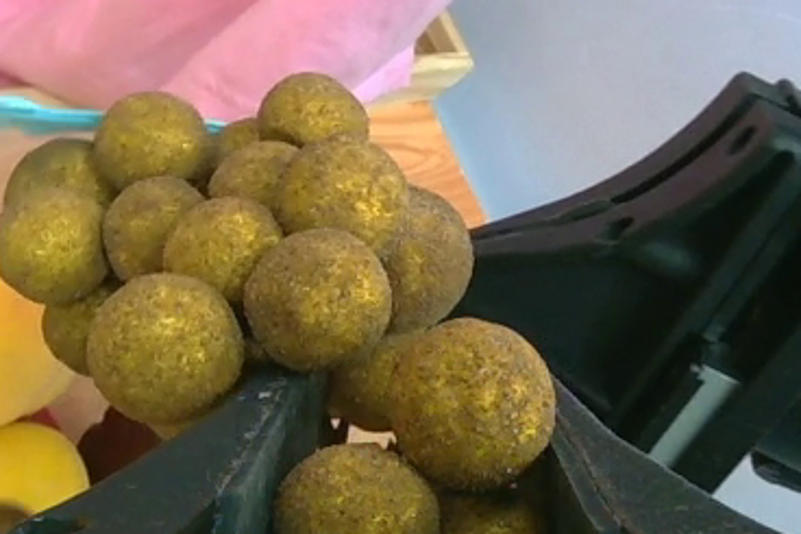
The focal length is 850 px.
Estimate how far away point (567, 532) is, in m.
0.10
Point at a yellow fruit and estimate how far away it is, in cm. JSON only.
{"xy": [22, 463], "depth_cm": 34.2}
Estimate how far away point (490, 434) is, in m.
0.10
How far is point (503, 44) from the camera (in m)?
0.77
